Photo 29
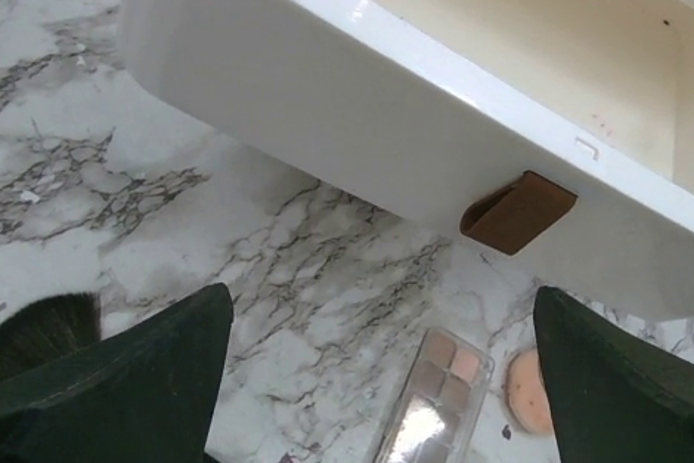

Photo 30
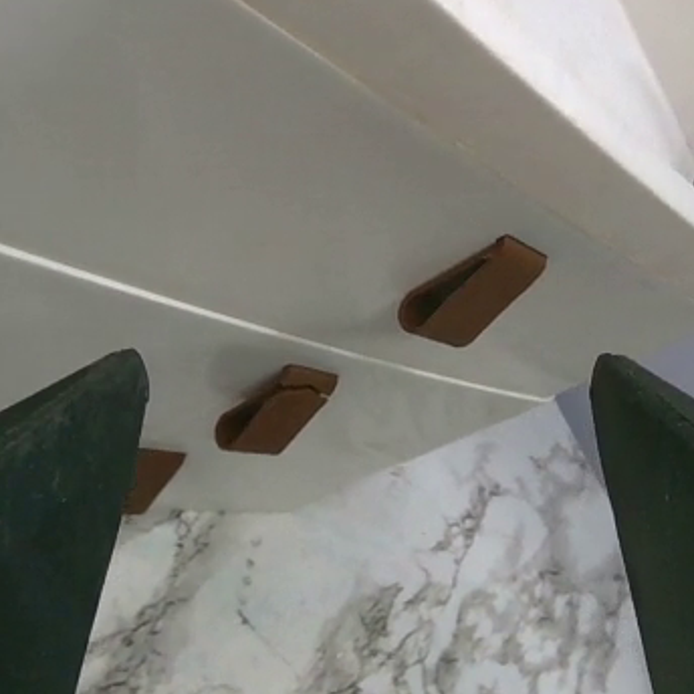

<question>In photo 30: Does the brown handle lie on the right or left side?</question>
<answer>right</answer>
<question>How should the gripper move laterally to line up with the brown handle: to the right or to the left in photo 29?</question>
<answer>right</answer>
